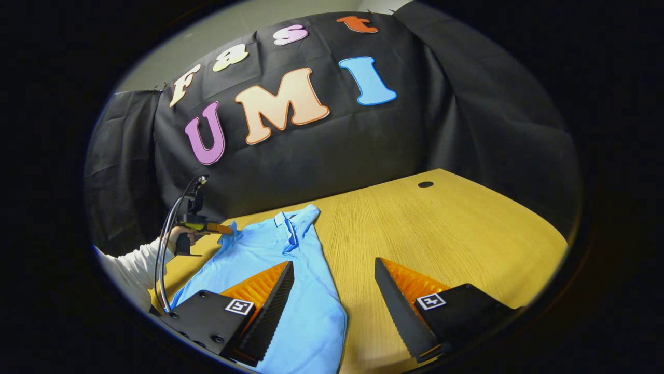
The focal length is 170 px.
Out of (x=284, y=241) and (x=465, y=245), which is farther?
(x=284, y=241)

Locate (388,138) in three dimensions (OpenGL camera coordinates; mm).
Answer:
(223, 241, -608)

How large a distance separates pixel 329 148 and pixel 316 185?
0.585 ft

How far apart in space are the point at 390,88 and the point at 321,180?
548 millimetres

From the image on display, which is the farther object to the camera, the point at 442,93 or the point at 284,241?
the point at 442,93

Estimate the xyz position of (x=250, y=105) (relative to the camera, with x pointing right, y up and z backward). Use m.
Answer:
(-0.357, 0.427, -0.569)

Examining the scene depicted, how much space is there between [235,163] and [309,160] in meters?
0.342

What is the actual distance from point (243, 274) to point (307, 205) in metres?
0.428

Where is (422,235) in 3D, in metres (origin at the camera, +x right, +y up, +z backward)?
(0.165, -0.090, -0.263)

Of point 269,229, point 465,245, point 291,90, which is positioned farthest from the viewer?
point 291,90

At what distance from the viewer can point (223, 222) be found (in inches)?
29.55

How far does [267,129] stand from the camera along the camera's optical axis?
605 millimetres

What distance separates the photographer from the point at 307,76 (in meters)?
0.553

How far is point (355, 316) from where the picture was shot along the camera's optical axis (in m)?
0.147

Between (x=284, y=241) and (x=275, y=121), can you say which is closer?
(x=284, y=241)

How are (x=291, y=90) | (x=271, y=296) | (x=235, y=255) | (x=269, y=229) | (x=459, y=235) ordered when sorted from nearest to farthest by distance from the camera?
(x=271, y=296) → (x=459, y=235) → (x=235, y=255) → (x=269, y=229) → (x=291, y=90)

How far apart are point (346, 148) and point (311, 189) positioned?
0.783ft

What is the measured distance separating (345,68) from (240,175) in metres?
0.721

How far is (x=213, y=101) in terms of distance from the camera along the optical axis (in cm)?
53.0

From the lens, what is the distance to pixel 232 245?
434mm

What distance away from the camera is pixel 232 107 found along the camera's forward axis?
0.555 meters

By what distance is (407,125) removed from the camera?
58.4 cm

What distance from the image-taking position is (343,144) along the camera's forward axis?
627 mm
